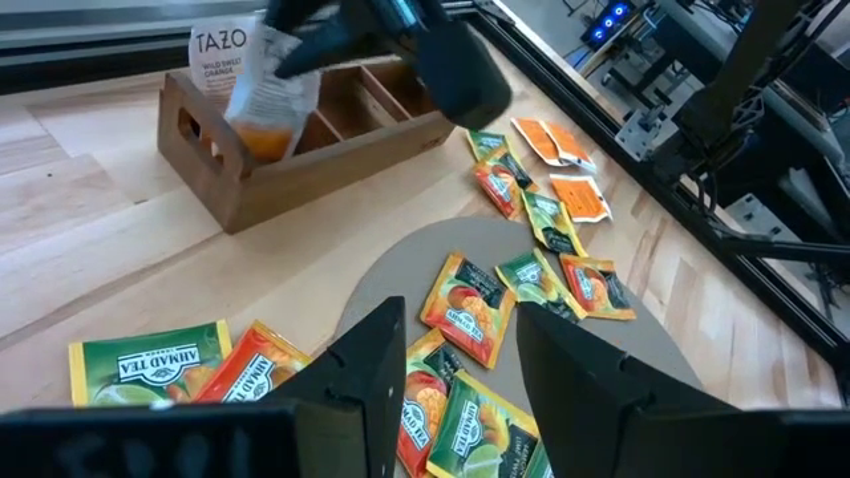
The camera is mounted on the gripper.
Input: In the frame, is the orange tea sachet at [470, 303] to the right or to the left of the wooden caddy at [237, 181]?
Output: right
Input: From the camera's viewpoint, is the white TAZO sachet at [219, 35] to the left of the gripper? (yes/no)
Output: yes
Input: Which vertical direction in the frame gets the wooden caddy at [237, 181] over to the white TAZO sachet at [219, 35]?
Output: up
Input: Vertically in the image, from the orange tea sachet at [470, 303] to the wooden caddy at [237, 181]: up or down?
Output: up
